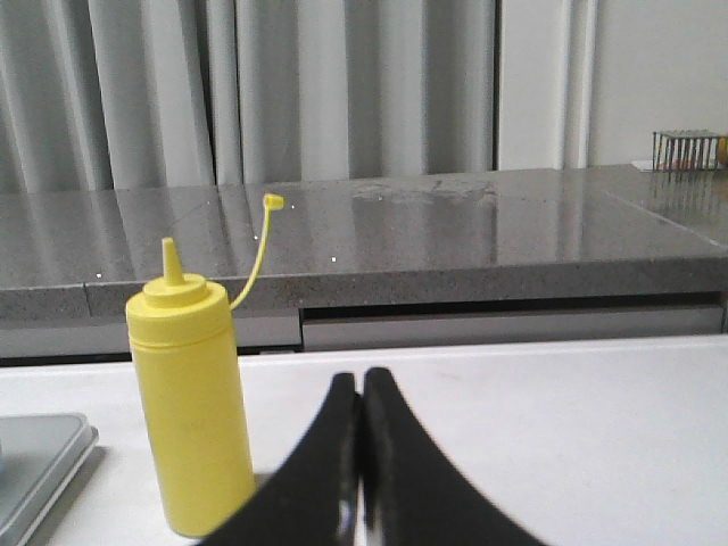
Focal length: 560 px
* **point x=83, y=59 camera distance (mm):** 1136
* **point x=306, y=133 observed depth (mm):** 1212
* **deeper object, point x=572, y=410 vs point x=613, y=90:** point x=613, y=90
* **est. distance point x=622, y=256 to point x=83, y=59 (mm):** 1071
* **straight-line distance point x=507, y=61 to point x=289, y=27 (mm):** 445
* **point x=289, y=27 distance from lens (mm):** 1146
